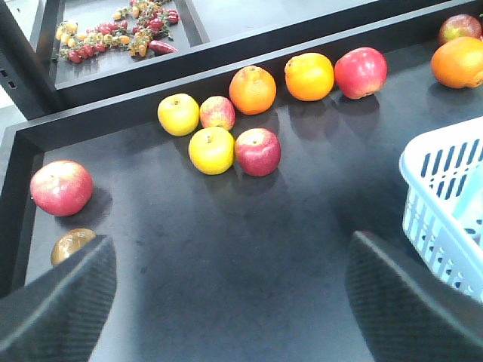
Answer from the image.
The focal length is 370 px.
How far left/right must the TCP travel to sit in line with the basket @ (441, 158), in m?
0.260 m to the right.

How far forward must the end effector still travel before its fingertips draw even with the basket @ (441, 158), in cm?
32.4 cm.

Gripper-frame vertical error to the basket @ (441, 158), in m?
0.090 m down.

